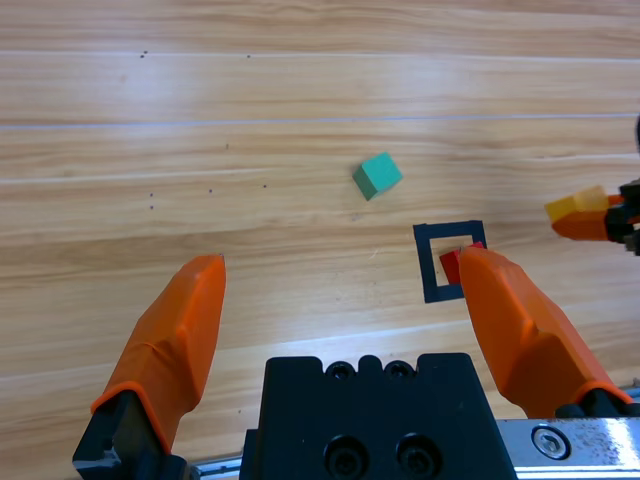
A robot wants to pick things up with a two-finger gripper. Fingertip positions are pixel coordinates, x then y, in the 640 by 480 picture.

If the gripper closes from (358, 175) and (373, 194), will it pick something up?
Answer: No

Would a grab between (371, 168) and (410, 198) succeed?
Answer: No

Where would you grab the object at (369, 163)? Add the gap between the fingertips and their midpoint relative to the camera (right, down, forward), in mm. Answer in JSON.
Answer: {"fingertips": [[363, 158], [389, 200]], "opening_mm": 65, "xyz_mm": [75, -84, 515]}

